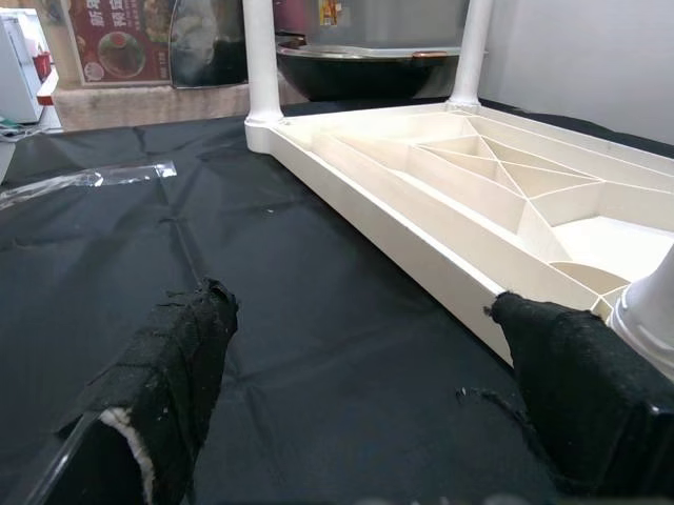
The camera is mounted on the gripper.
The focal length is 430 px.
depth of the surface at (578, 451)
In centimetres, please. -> 7 cm
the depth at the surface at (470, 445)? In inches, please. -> 8 in
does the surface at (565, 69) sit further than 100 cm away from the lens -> No
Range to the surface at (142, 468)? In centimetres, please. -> 6 cm
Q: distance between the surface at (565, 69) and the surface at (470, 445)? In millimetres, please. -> 735 mm
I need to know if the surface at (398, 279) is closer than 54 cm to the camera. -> Yes
